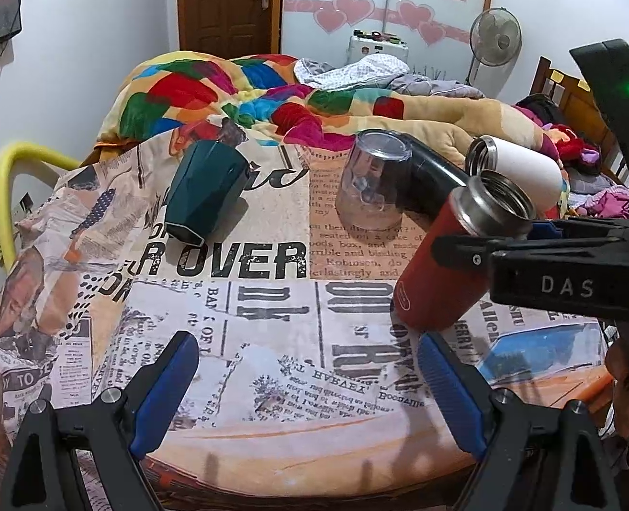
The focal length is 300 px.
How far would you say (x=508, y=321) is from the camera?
0.23 meters

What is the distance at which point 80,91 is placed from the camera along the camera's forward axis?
1002 mm

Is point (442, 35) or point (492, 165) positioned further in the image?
point (442, 35)

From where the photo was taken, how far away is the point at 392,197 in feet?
0.90

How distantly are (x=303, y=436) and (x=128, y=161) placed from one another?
2.111 ft

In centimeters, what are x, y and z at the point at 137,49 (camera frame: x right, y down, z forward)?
(-130.0, -153.2, 147.6)

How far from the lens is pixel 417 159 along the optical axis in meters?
0.30

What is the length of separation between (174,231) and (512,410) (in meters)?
0.28

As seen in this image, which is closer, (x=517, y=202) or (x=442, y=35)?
(x=517, y=202)

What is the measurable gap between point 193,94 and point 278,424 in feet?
2.28

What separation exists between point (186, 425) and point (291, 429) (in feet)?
0.24

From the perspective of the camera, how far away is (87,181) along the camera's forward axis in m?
0.51

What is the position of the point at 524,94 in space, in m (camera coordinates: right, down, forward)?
(1.351, -1.024, 1.313)

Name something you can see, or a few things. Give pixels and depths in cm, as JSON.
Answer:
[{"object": "red flask", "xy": [444, 271], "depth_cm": 16.6}]

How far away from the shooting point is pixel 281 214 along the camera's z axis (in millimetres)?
307

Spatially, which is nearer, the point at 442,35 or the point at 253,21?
the point at 442,35

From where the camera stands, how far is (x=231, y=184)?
0.26 m

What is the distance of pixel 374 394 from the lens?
0.19 metres
